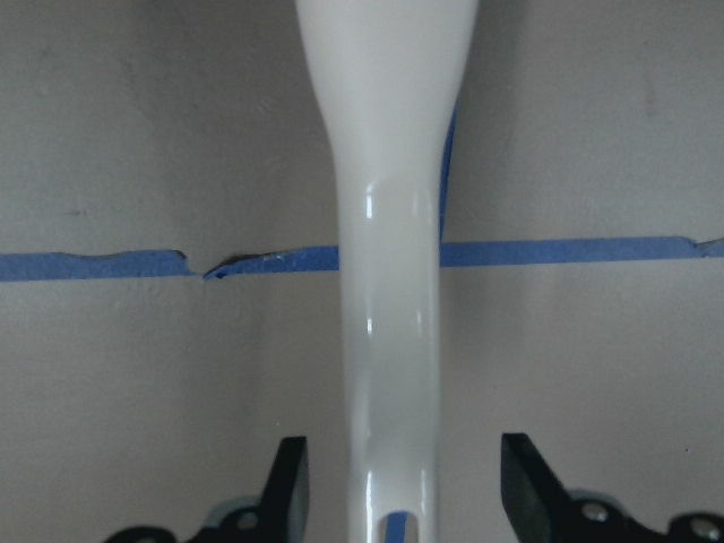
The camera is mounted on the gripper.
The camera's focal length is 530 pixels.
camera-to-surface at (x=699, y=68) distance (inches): 7
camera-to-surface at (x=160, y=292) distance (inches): 7
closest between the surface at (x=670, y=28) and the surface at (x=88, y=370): surface at (x=670, y=28)
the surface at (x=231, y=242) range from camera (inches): 7
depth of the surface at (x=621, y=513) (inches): 4
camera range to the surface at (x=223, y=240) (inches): 7
